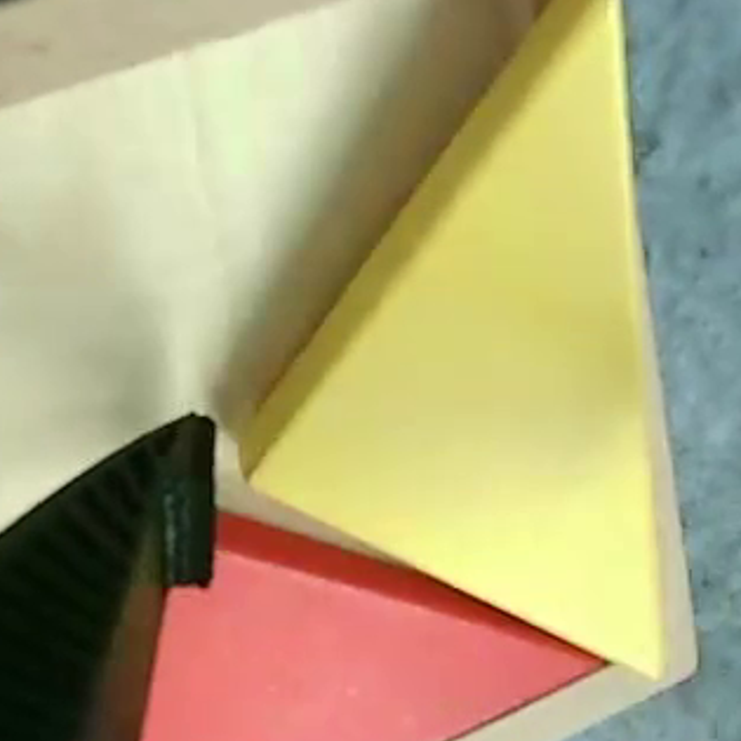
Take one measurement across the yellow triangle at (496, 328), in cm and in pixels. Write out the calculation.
Actual span ≈ 4.1 cm
Edge pixels: (313, 336), (645, 322)
Apparent span = √((645 - 313)² + (336 - 322)²) = 332 px
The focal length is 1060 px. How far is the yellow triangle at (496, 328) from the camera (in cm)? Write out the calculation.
Depth = focal length · actual span / apparent span = 1060 · 4.1 / 332 = 13.1 cm
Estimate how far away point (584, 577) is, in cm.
14.1
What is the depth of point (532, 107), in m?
0.115
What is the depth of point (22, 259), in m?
0.112
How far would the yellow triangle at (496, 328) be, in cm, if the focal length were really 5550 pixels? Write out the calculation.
Depth = focal length · actual span / apparent span = 5550 · 4.1 / 332 = 68.5 cm
